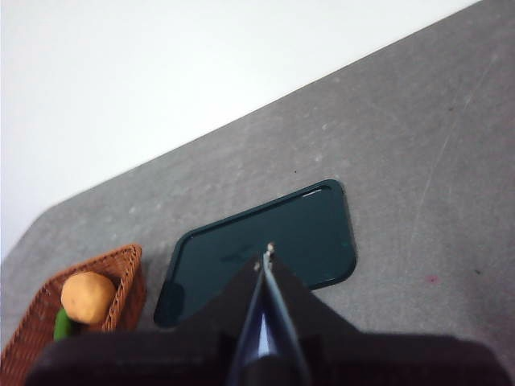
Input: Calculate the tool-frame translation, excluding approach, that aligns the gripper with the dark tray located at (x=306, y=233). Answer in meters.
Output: right 0.052; down 0.137
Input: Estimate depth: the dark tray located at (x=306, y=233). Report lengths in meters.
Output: 0.445
